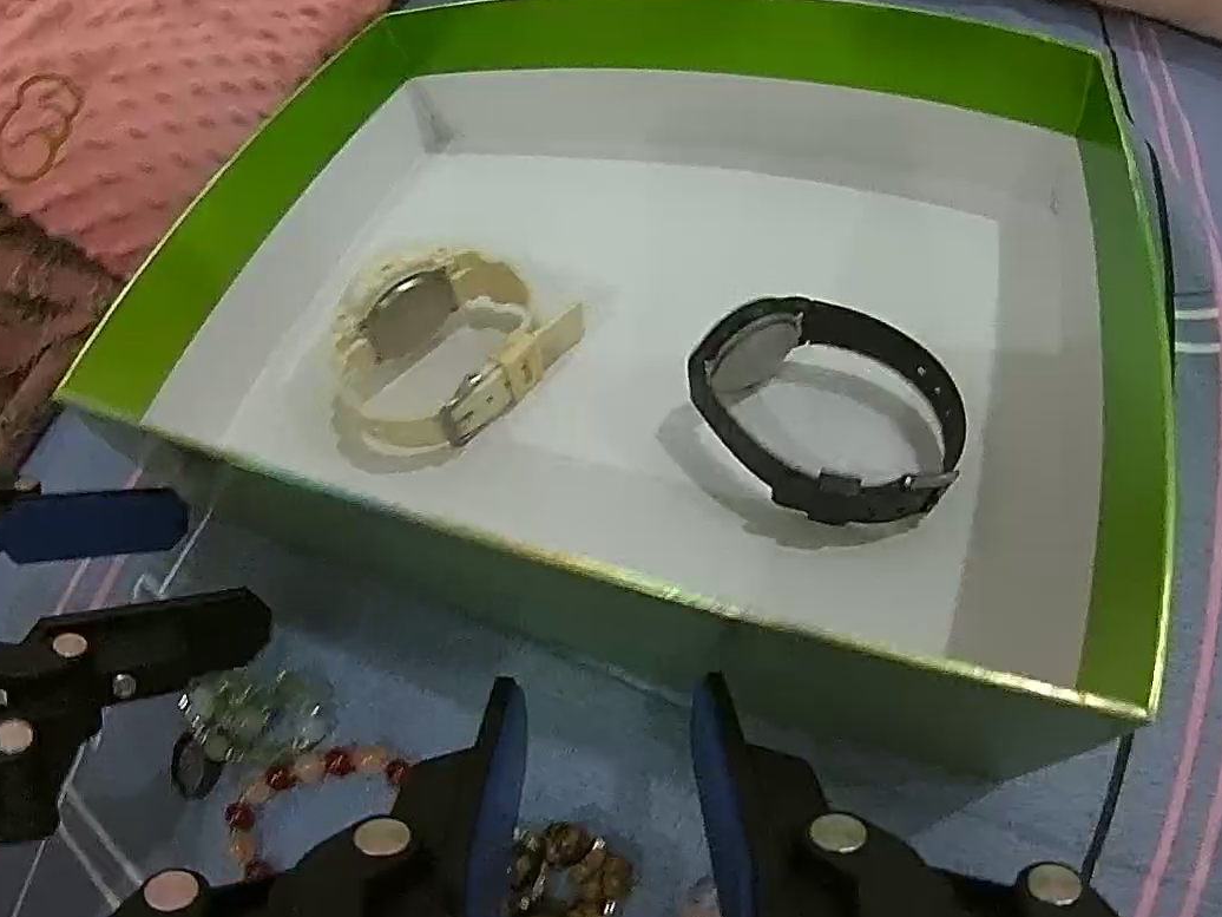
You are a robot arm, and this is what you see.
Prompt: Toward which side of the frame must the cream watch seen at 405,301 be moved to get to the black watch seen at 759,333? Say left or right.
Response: Right.

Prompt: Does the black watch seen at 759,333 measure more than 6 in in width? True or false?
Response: False.

